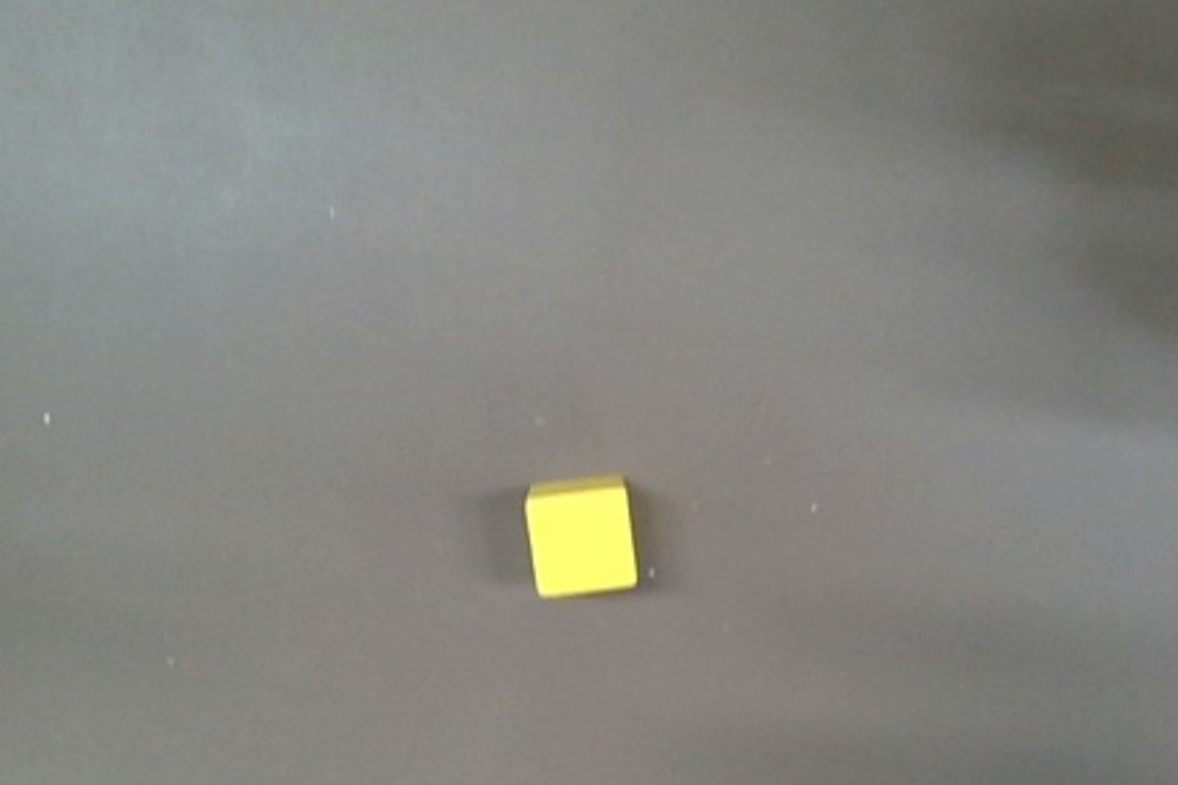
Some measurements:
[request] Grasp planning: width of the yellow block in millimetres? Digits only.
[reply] 48
